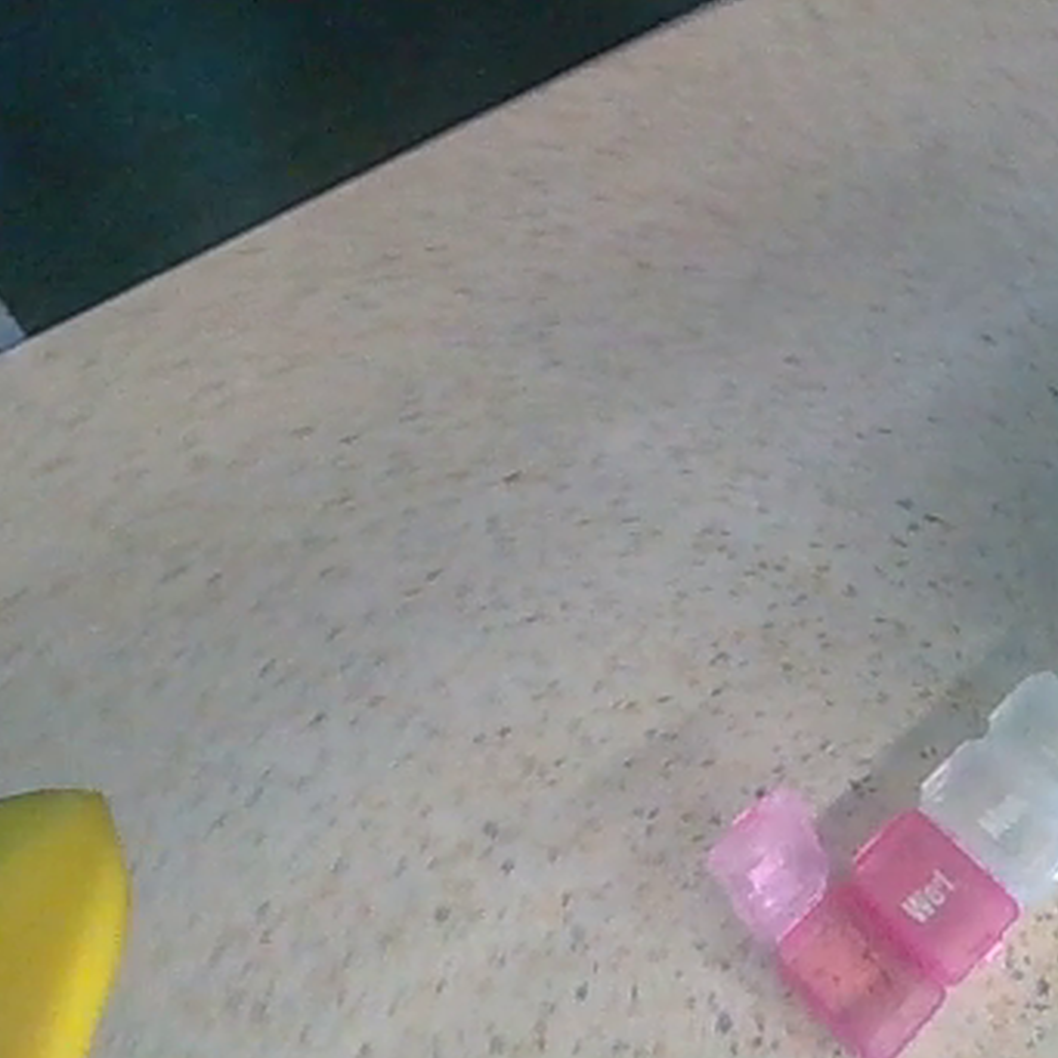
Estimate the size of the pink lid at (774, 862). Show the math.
True size ≈ 3.0 cm
Endpoints: (733, 904), (814, 823)
Apparent size = √((814 - 733)² + (904 - 823)²) = 115 px
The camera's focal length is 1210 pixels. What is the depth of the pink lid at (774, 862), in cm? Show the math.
Distance from the camera = focal length · true size / apparent size = 1210 · 3.0 / 115 = 31.6 cm
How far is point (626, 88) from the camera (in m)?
0.529
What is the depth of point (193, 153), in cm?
45.7
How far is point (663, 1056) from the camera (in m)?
0.316
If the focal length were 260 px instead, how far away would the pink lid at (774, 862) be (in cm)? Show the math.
Distance from the camera = focal length · true size / apparent size = 260 · 3.0 / 115 = 6.8 cm
